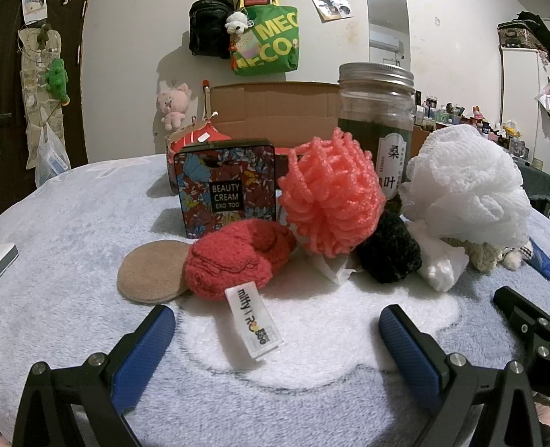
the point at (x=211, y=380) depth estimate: 7.8 centimeters
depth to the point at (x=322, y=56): 111.7 centimeters
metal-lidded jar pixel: (x=377, y=118)
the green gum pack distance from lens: no green gum pack visible
